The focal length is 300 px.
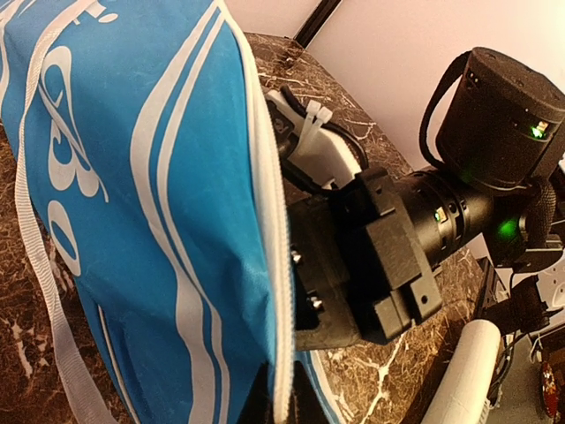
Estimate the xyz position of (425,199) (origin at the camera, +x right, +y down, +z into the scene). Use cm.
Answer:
(7.7, -0.7, 14.3)

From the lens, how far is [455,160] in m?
0.133

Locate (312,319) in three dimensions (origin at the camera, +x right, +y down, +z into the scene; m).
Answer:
(0.016, 0.045, 0.122)

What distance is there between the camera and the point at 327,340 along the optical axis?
0.118 meters

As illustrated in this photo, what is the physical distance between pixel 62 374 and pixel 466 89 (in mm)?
289

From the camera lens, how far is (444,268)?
0.455 meters

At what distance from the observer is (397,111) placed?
65.1 cm

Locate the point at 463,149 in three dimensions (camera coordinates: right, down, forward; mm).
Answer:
(92, -31, 126)

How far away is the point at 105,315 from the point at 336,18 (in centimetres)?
79.5

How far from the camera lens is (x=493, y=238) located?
0.170 metres

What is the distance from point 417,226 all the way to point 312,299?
62 mm

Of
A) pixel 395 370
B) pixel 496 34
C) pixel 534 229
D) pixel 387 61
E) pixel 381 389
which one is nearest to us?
pixel 534 229

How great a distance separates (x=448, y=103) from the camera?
1.814 ft

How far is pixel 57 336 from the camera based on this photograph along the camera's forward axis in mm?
160

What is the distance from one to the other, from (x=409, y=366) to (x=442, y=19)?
0.665 meters

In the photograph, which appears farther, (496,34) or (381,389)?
(496,34)

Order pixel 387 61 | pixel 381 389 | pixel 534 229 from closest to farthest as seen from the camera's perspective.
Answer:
pixel 534 229
pixel 381 389
pixel 387 61

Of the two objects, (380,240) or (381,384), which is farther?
(381,384)

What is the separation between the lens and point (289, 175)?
15.9cm

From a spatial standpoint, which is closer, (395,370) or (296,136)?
(296,136)

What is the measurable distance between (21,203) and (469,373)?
0.485 metres

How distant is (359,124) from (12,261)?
1.916 feet

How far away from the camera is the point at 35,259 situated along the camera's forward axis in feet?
0.574
